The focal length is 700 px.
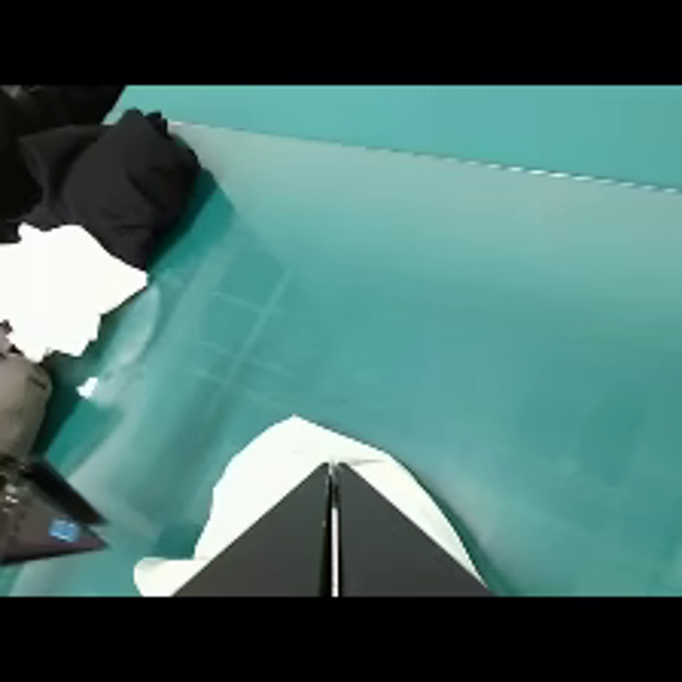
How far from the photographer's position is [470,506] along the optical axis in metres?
0.539

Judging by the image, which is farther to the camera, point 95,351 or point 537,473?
point 95,351

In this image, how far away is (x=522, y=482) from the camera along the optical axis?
530mm

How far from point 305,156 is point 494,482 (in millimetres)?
424

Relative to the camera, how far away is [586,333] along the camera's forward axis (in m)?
0.555

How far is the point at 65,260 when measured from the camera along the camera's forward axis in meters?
0.817

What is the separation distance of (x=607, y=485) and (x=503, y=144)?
33.5cm

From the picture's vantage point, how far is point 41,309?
80.0 centimetres

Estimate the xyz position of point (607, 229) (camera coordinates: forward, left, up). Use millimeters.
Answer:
(583, -260, 124)

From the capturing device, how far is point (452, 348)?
59.8 centimetres

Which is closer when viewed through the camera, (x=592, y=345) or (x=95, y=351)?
(x=592, y=345)

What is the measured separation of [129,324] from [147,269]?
7.2cm

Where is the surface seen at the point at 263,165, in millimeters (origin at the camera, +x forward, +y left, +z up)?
(793, 37, 242)

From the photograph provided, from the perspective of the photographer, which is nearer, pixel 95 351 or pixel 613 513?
pixel 613 513

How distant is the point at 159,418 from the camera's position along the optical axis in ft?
2.319

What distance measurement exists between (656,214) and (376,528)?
54.7 centimetres

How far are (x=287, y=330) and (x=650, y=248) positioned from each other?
0.322 metres

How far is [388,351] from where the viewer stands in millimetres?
625

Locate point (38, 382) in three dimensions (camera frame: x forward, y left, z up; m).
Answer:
(0.763, 0.282, -0.003)

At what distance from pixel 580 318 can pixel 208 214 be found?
42.9 centimetres

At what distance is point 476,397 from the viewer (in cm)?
57.2
